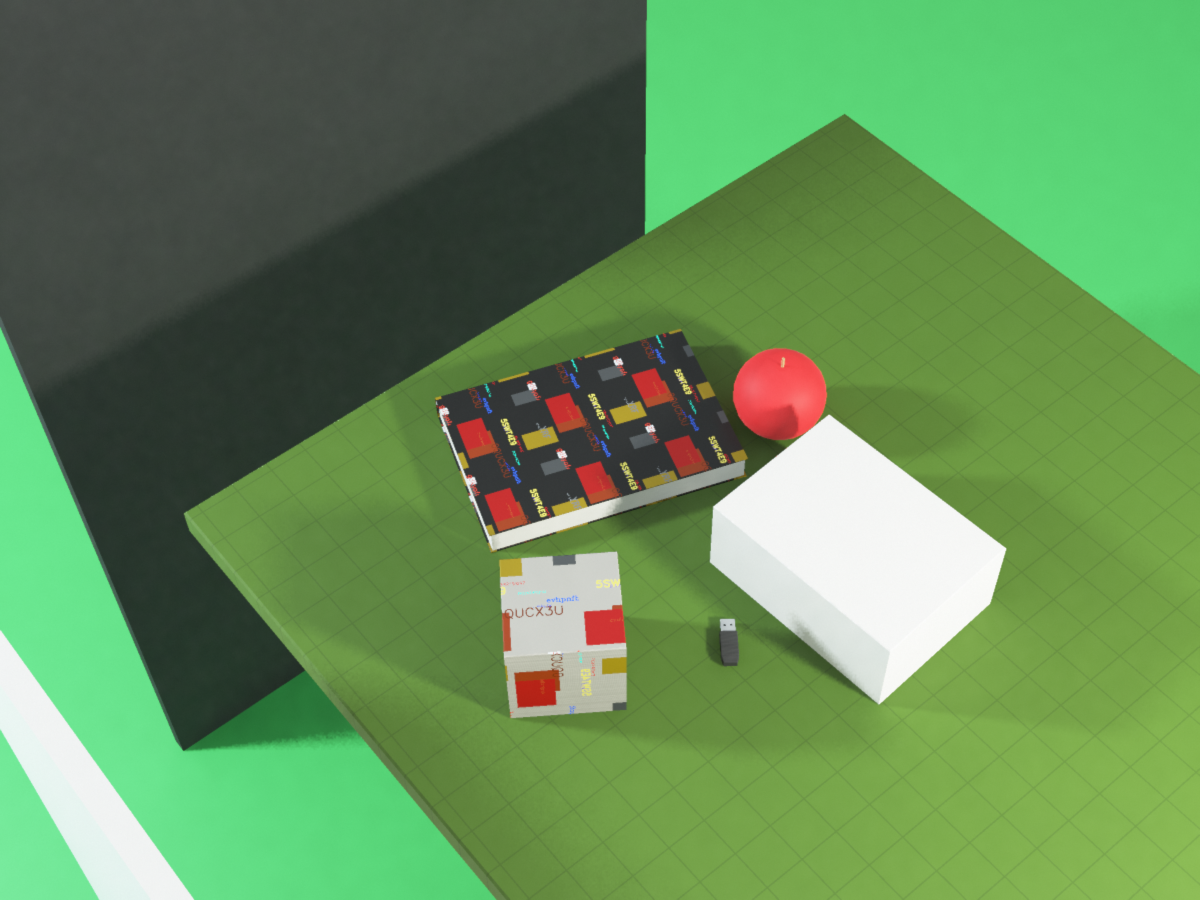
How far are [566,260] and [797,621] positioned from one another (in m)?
0.93

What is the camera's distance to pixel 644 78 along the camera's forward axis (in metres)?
2.11

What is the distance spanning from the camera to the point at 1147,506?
1.51m

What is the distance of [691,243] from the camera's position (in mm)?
1708

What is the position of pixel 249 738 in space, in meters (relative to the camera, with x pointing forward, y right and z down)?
(2.387, -0.473, 0.389)

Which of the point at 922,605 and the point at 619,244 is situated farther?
the point at 619,244

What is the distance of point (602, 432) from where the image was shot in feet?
5.04

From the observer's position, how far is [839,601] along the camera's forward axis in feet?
4.46

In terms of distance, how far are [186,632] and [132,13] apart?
89.4 cm

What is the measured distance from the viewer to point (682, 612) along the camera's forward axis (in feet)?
4.76

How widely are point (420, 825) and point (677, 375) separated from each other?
967 millimetres

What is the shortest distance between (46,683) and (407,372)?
0.73 meters

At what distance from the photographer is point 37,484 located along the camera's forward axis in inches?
104.52

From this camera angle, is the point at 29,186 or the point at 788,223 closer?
the point at 29,186

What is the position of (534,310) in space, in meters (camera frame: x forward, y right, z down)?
(1.658, -0.061, -0.131)

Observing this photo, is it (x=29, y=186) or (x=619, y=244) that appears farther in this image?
(x=619, y=244)

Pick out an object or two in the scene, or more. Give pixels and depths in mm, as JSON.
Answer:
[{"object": "box", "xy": [563, 634], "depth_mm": 1330}, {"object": "book", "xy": [589, 439], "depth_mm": 1530}]

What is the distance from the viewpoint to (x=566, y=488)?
4.916 feet
